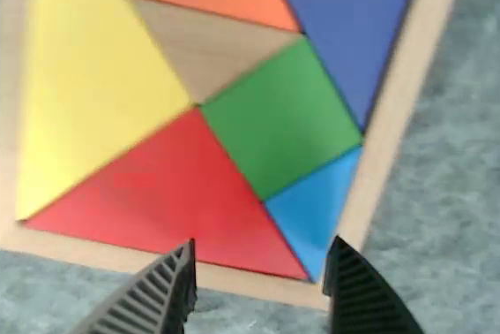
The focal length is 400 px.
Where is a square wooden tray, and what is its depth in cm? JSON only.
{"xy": [395, 122], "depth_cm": 11.7}
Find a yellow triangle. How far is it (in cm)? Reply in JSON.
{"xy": [92, 87], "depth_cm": 11.7}
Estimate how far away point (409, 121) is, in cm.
12.7
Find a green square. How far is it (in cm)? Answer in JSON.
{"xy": [280, 117], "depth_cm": 11.8}
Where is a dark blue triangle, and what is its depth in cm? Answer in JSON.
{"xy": [346, 34], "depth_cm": 11.1}
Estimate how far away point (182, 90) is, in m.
0.12
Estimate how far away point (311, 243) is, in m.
0.13
